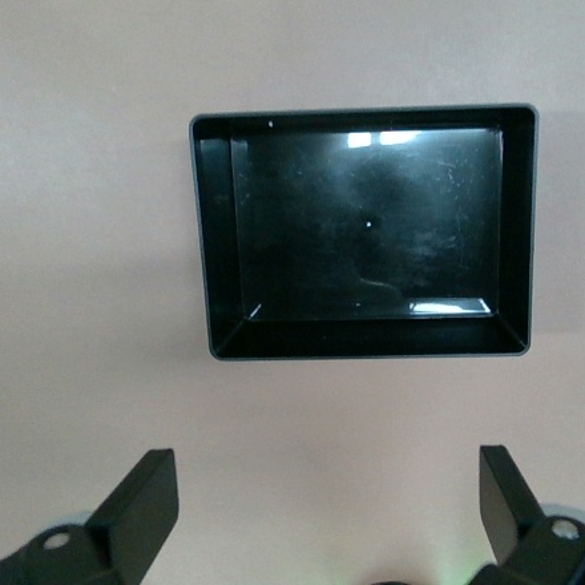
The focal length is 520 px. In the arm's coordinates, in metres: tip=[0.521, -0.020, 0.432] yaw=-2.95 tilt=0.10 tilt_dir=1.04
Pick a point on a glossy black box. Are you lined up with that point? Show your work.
Glossy black box: at (366, 233)
Where the gripper would land: (374, 247)
Gap right in the image ≈ -0.009 m
Gap up in the image ≈ 0.016 m
Image right, in the arm's axes = (cos(yaw), sin(yaw)) = (cos(-2.95), sin(-2.95)) = (-0.982, -0.190)
Image up, in the arm's axes = (-sin(yaw), cos(yaw)) = (0.190, -0.982)
Move = gap right · image right + gap up · image up = -0.009 · (-0.982, -0.190) + 0.016 · (0.190, -0.982) = (0.012, -0.014) m
Target = tip + move = (0.521, -0.020) + (0.012, -0.014) = (0.533, -0.034) m
Length of the move = √(0.012² + (-0.014)²) = 0.018 m
Lined up (within 0.02 m)? 0.018 < 0.02, so yes
